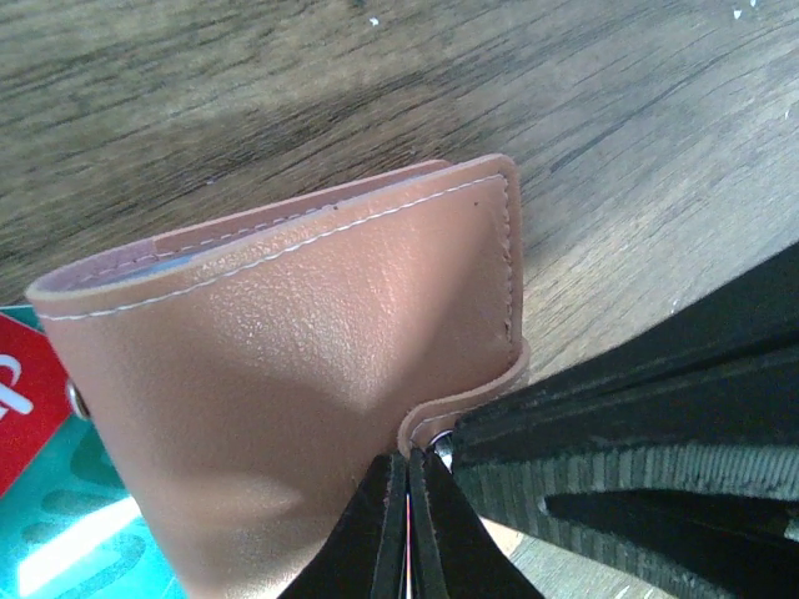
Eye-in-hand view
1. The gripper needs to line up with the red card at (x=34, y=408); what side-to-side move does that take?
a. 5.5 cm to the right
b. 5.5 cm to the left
b. 5.5 cm to the left
